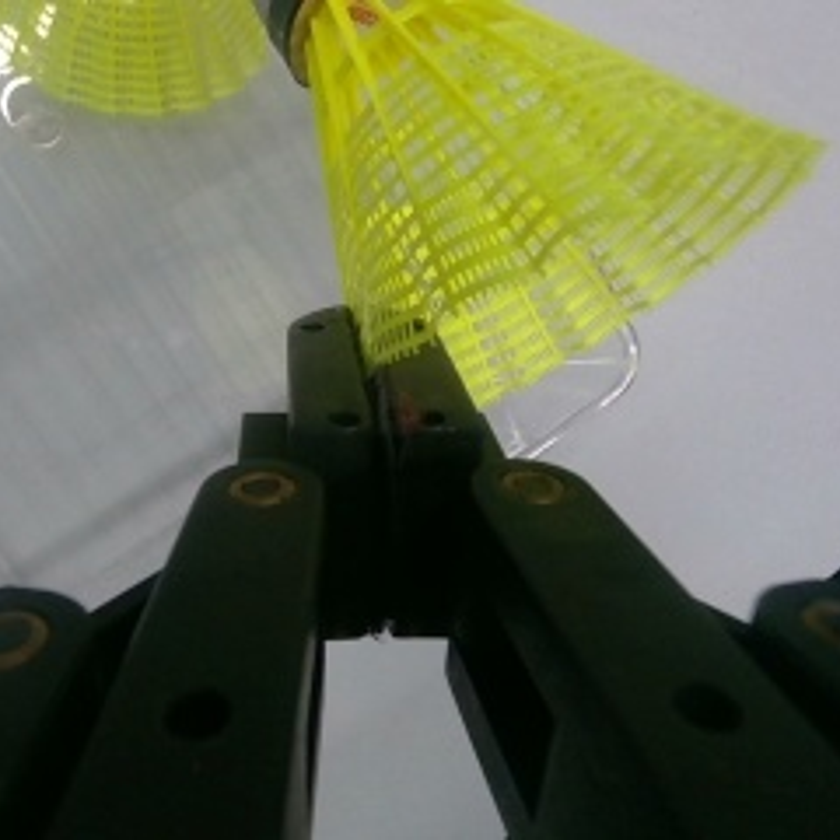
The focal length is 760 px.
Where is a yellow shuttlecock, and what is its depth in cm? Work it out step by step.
Position in the image: (127, 57)
Edge pixels: (12, 57), (264, 57)
Span in pixels = 264 - 12 = 252 px
Actual span ≈ 6.7 cm
Distance from the camera = focal length · actual span / span in pixels = 760 · 6.7 / 252 = 20.2 cm
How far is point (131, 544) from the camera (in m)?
0.218
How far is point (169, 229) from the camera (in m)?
0.214
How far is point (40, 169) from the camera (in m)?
0.204
